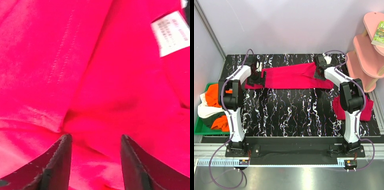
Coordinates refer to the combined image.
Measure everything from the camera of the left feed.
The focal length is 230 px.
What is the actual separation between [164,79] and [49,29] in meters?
0.089

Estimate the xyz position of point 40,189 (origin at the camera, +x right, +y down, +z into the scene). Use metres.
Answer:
(-0.017, 0.029, 0.070)

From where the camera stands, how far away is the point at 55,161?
9.7 centimetres

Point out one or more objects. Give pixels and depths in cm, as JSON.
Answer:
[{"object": "t-shirt", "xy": [25, 55], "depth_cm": 16.5}, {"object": "white label", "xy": [173, 32], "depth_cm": 15.2}]

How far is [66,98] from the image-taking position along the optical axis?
171mm

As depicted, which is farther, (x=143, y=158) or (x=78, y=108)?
(x=78, y=108)

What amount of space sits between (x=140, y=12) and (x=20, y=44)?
0.085 metres

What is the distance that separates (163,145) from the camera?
165 millimetres

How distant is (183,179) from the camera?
7.7cm

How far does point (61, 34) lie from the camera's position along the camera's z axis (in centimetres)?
16.2

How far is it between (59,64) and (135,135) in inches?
3.02

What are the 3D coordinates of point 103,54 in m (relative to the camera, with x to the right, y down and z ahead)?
(0.006, -0.028, 0.166)

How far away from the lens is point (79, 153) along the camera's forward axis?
0.575ft

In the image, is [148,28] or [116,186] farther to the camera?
[116,186]

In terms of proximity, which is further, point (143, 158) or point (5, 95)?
point (5, 95)

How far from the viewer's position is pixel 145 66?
16.5 centimetres

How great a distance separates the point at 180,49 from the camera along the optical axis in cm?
16.6

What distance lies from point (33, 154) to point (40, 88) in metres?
0.055
